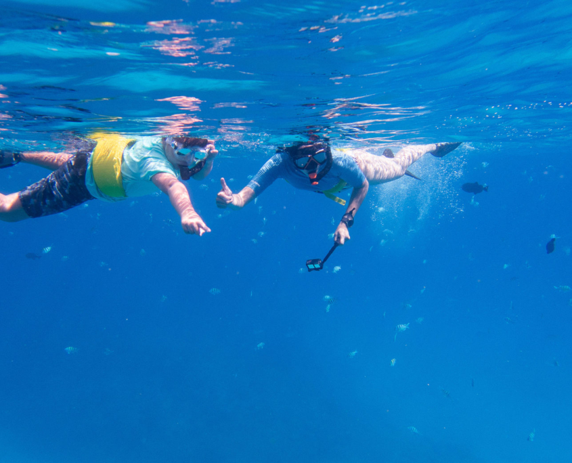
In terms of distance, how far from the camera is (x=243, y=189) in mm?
6160

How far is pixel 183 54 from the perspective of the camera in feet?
17.8

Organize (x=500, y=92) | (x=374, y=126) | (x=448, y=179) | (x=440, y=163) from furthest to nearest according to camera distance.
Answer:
(x=448, y=179), (x=440, y=163), (x=374, y=126), (x=500, y=92)

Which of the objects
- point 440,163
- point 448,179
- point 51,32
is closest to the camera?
point 51,32

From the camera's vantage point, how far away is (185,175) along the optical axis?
16.3 ft

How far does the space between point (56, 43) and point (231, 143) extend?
10.8m

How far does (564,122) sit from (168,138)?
1749 centimetres

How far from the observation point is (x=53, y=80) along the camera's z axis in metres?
6.30

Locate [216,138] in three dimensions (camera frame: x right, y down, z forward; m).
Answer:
(-3.08, -4.11, 13.77)

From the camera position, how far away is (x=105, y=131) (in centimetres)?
1062

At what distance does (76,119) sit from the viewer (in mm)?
9062

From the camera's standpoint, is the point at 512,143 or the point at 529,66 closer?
the point at 529,66

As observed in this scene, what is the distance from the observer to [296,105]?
840cm

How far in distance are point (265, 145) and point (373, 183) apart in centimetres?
845

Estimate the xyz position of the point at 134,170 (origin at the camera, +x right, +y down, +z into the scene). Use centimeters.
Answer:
(-214, -86, 441)

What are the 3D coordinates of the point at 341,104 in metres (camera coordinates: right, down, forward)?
(1.49, -3.40, 8.36)

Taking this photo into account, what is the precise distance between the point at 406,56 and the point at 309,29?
91.0 inches

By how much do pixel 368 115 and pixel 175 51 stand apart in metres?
6.26

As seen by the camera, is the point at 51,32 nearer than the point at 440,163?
Yes

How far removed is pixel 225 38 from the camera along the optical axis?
495 centimetres

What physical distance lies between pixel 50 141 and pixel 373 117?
40.1 feet

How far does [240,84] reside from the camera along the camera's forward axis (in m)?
7.05
